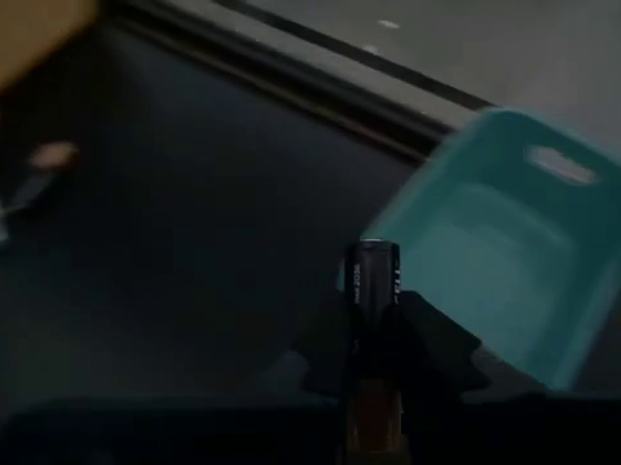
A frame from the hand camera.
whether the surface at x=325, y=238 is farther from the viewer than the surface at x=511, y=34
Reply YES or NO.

NO

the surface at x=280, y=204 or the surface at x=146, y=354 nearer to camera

That would be the surface at x=146, y=354.

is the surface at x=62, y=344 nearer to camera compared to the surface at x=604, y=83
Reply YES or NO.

YES

